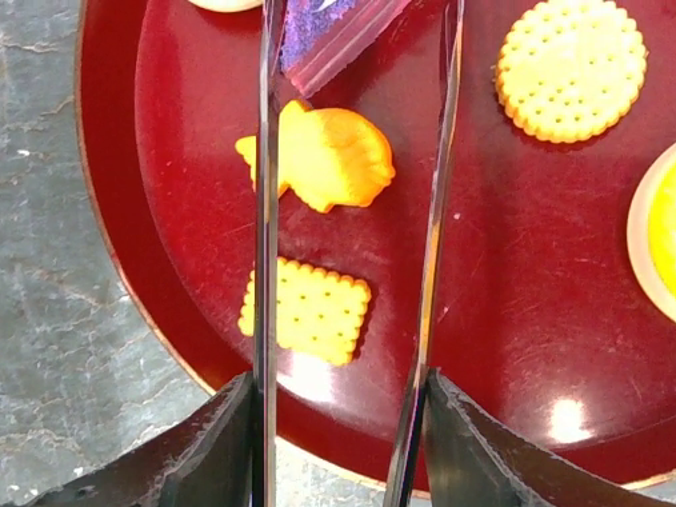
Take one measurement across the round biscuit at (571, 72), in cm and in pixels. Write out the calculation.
Physical size ≈ 4.8 cm
Endpoints: (495, 72), (646, 72)
Apparent size = 646 − 495 = 151 px
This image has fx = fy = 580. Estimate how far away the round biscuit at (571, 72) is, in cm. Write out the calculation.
Depth = focal length × physical size ÷ apparent size = 580 × 4.8 ÷ 151 = 18.4 cm
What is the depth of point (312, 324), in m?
0.216
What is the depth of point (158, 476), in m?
0.083
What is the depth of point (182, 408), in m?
0.243
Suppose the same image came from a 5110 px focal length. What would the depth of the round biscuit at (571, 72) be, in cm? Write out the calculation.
Depth = focal length × physical size ÷ apparent size = 5110 × 4.8 ÷ 151 = 162.4 cm
